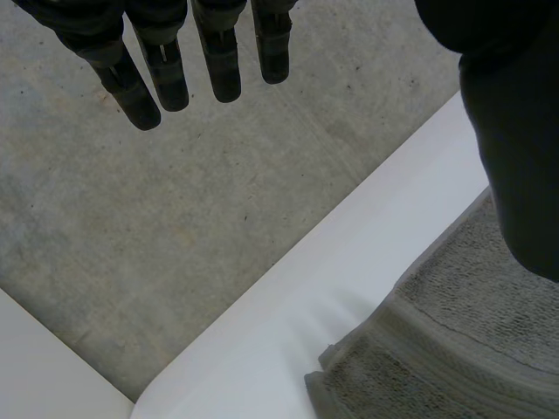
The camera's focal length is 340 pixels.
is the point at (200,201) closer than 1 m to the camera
yes

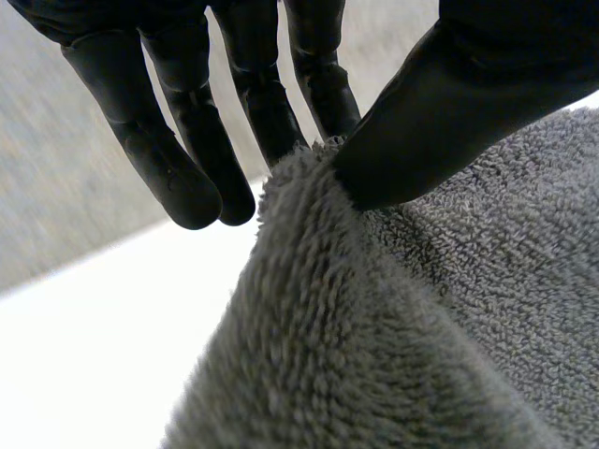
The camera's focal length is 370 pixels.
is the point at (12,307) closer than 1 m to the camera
yes

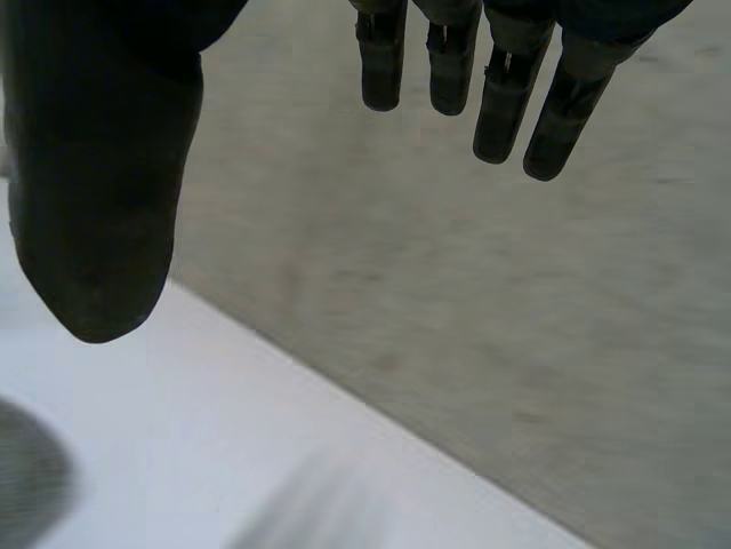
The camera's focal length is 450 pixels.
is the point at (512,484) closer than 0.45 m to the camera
no

